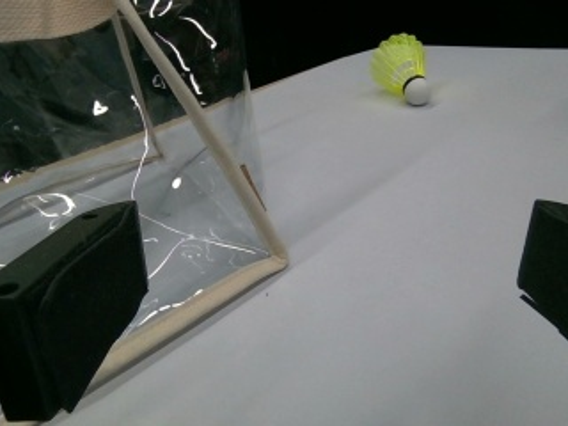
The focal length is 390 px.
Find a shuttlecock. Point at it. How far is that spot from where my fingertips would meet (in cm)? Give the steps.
Where the fingertips would meet: at (338, 238), depth ≈ 11.4 cm
Shuttlecock: at (405, 68), depth ≈ 40.9 cm
Forward = object depth − fingertip depth = 40.9 − 11.4 = 29.5 cm
Right of the fingertips ≈ 9.7 cm
Down from the fingertips ≈ -16.2 cm
Distance = √(forward² + right² + down²) = √(29.5² + 9.7² + (-16.2)²) = 35.0 cm
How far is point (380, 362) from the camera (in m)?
0.158
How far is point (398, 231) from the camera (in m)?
0.230
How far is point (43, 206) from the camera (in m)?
0.326
